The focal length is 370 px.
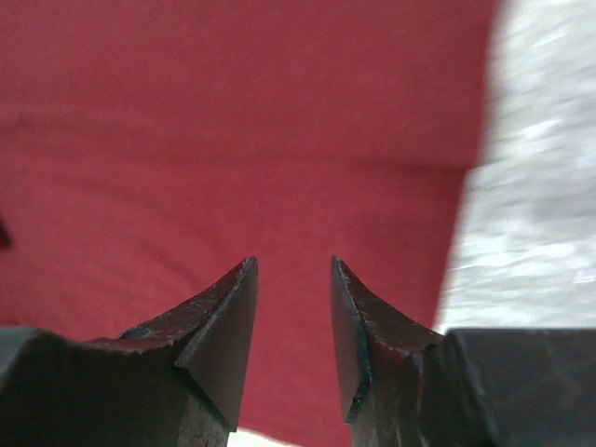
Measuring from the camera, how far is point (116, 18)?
21.2 cm

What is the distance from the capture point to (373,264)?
0.225 m

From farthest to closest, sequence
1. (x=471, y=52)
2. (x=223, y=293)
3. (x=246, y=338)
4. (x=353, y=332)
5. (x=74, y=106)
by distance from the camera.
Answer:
(x=74, y=106) → (x=471, y=52) → (x=246, y=338) → (x=223, y=293) → (x=353, y=332)

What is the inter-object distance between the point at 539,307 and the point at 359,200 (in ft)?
0.389

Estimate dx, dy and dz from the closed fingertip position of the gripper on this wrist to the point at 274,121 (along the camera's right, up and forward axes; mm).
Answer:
(-12, 75, 58)

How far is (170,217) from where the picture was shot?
256mm

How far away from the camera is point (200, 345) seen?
73mm

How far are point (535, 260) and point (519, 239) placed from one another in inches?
0.59

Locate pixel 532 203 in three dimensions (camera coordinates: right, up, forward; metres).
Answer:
(0.118, 0.009, 0.188)

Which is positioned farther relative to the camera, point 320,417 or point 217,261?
point 320,417

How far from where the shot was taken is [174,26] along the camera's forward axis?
0.204m

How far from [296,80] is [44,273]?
0.917 ft

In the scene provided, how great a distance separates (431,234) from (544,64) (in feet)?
0.320

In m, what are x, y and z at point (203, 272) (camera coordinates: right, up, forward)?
(-0.074, -0.037, 0.265)

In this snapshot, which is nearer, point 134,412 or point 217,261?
point 134,412

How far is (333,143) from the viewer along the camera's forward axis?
0.667 feet

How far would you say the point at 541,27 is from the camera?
0.532 feet

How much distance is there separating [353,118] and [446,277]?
10.7 cm

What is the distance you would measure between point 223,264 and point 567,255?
208 millimetres

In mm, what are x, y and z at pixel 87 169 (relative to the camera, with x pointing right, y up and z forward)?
(-156, 38, 259)

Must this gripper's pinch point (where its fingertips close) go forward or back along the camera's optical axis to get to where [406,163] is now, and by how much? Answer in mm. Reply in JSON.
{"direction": "forward", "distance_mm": 48}

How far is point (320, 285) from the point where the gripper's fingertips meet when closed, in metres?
0.096

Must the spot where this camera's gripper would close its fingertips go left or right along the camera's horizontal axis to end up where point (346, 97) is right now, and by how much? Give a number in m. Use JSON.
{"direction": "right", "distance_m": 0.027}

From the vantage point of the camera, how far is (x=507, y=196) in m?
0.191

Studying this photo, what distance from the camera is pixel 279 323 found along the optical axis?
26.2cm

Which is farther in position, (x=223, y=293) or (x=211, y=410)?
(x=223, y=293)

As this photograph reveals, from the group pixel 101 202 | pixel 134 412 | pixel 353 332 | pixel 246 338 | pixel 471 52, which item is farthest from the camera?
pixel 101 202
